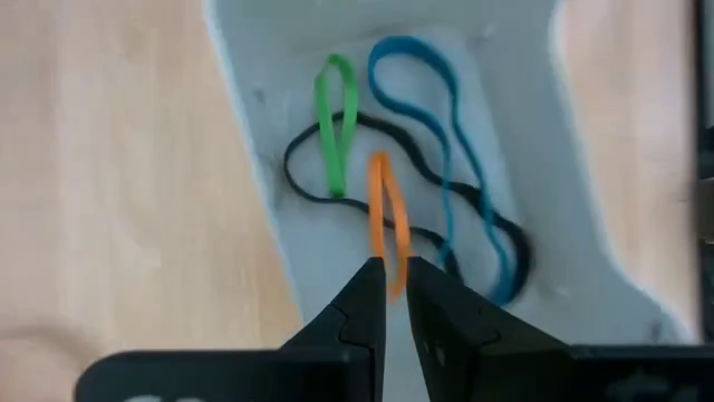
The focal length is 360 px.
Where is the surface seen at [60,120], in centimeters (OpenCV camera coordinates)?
(-14.3, -4.1, 17.1)

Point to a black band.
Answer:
[307, 178]

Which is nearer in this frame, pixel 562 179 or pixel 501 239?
pixel 562 179

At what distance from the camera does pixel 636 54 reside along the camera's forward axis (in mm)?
228

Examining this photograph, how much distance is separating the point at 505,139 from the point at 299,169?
4.50 inches

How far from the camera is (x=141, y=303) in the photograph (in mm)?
176

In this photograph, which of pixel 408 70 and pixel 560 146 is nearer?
pixel 560 146

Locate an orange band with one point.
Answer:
(384,212)

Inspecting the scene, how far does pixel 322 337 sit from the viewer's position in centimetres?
6.1

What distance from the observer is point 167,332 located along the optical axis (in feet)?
0.582

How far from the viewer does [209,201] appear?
0.182 metres

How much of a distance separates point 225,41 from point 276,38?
2.6 centimetres

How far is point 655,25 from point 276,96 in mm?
245

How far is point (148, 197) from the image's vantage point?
0.582ft

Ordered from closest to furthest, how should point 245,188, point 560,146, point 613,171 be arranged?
point 560,146
point 245,188
point 613,171

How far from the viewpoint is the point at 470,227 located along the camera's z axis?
202 millimetres

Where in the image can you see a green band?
[334, 123]

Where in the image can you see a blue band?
[447,145]

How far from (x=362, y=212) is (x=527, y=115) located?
3.79 inches

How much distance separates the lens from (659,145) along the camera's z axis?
0.229m

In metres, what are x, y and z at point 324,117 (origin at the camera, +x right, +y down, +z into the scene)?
(-0.018, -0.045, 0.186)
